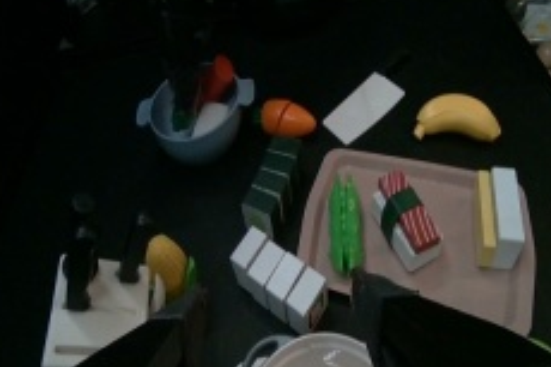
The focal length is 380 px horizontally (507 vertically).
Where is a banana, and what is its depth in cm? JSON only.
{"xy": [456, 113], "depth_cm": 48.1}
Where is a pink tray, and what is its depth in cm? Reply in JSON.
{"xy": [444, 291], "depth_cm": 39.8}
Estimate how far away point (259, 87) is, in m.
0.607
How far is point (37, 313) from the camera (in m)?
0.470
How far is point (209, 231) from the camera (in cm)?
48.6
